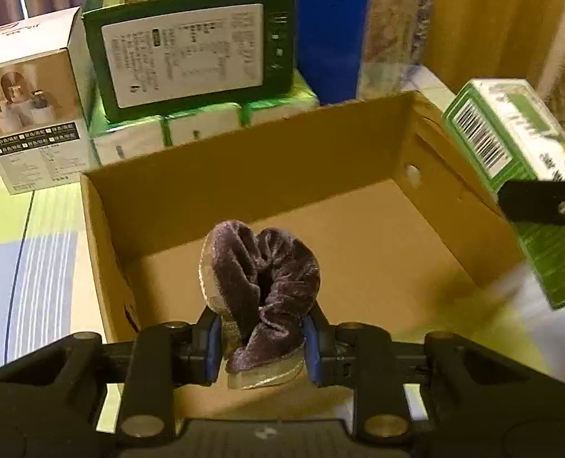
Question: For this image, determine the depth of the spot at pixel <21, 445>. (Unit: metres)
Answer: About 0.049 metres

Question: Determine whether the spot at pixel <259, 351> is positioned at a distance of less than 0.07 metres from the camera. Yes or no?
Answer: No

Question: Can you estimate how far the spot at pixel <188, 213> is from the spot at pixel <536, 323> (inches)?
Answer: About 15.0 inches

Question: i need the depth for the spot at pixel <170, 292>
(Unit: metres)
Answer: About 0.386 metres

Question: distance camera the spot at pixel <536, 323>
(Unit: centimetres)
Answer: About 37.5 centimetres

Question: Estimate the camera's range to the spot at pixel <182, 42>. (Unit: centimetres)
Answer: About 35.4 centimetres

